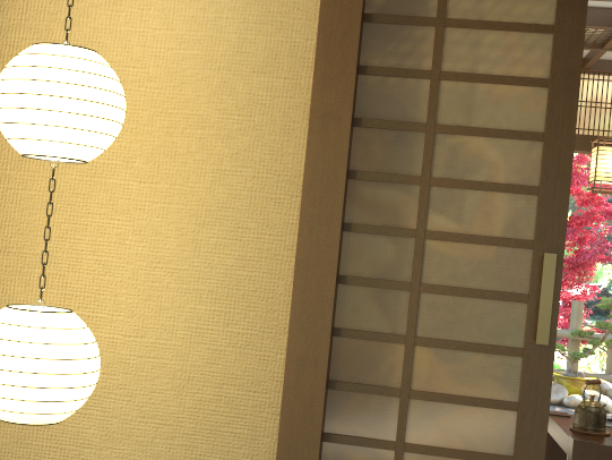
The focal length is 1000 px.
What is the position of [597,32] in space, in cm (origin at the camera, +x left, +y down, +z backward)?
(-209, -142, -735)

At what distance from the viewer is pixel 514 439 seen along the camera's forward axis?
133 inches

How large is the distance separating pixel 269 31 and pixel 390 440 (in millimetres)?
1437

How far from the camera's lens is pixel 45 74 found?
8.39 feet

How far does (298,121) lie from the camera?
3346mm

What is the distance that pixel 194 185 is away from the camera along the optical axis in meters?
3.37

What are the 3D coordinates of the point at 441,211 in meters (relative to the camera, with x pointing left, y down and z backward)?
(-0.46, -0.06, -3.43)

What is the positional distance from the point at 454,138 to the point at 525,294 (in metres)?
0.57

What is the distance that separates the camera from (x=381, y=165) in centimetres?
345

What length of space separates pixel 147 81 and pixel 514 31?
125cm

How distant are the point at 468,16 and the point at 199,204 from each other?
111cm

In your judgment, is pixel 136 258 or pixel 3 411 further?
pixel 136 258

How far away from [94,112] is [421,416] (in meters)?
1.56

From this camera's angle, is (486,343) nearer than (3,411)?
No

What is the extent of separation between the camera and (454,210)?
342cm

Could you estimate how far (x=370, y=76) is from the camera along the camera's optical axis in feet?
11.3

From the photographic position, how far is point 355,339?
344 centimetres

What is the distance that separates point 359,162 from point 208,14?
72cm

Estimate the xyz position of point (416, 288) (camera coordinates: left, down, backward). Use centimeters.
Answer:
(-37, 20, -342)

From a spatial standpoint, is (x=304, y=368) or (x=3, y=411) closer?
(x=3, y=411)

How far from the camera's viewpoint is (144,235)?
3384 mm
